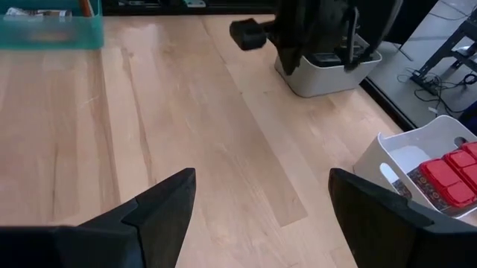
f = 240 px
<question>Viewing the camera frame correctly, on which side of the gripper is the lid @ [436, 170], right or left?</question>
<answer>Right</answer>
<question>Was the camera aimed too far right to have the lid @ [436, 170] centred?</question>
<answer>No</answer>
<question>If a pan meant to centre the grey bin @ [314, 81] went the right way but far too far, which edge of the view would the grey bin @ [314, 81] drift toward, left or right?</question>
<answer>Left</answer>
